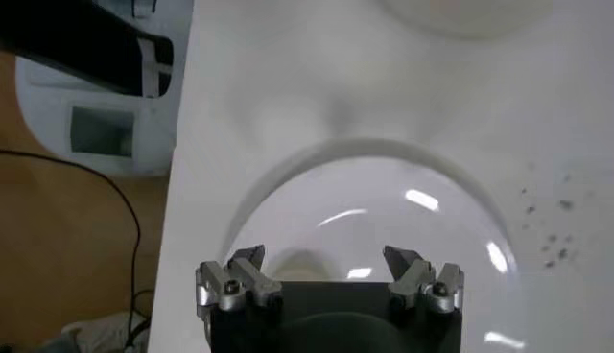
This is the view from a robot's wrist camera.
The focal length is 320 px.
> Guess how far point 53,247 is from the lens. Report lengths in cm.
103.6
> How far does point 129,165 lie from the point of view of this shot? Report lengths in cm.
87.3
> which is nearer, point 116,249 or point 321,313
point 321,313
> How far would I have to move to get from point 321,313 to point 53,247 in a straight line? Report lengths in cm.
124.4
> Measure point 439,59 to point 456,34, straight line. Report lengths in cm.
3.5
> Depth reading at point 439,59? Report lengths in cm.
36.2
